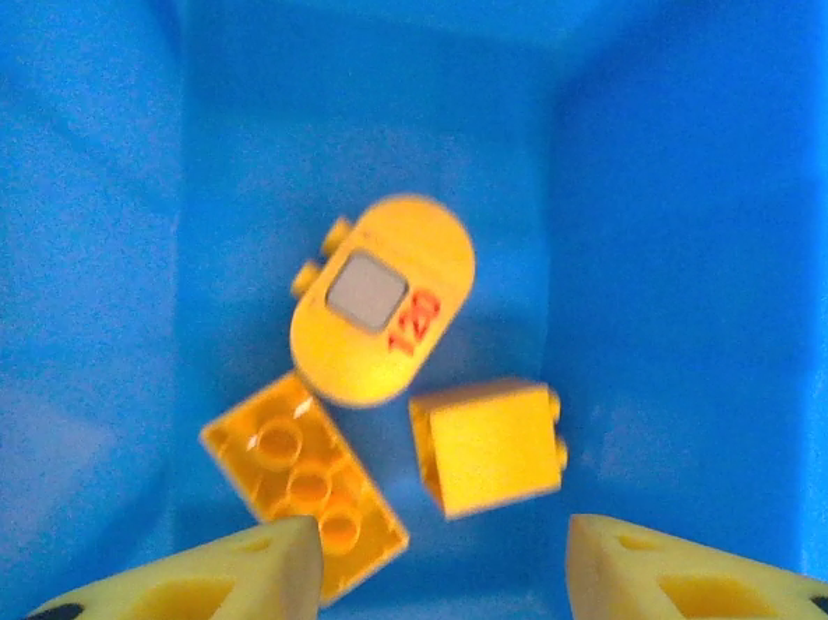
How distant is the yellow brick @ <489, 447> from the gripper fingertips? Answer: 73 millimetres.
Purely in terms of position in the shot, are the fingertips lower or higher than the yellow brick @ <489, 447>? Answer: Lower.
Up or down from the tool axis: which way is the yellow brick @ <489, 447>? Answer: Down.
